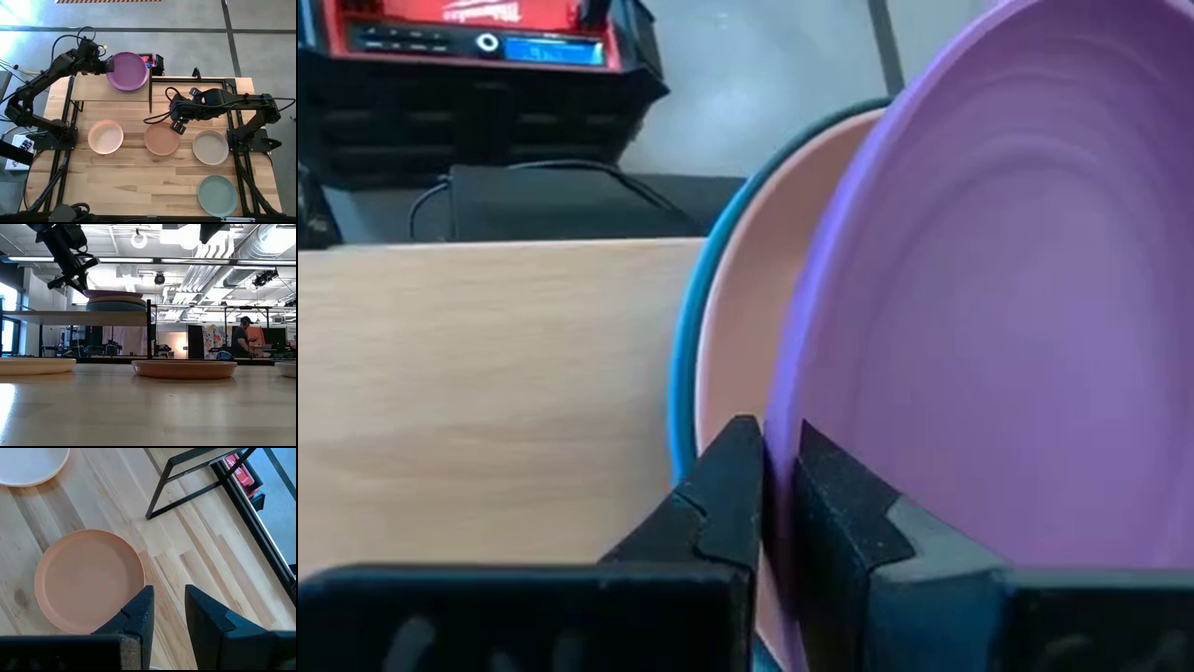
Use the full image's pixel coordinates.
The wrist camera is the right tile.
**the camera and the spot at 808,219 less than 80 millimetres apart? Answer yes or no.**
No

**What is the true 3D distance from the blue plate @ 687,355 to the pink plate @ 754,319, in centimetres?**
Roughly 3 centimetres in a straight line.

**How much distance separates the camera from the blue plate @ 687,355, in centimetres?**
16 centimetres or so.

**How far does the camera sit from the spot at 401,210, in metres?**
Estimated at 0.99 metres.

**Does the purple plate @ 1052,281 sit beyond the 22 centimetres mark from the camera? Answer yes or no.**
No

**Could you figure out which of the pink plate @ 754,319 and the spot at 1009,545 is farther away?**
The pink plate @ 754,319 is further.

